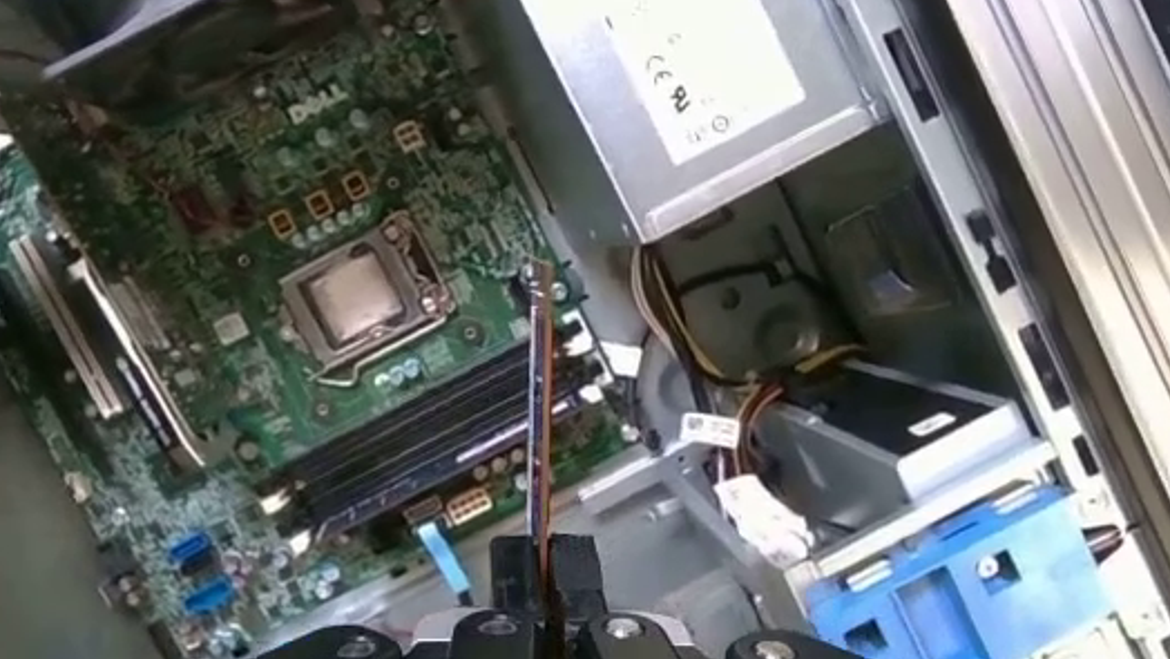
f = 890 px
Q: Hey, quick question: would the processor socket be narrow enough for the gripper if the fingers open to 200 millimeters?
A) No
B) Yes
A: B
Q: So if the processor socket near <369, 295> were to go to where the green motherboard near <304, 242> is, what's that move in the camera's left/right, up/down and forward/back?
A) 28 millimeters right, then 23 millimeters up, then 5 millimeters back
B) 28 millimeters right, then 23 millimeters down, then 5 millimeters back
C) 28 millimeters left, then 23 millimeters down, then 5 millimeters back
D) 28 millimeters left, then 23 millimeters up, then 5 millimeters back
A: D
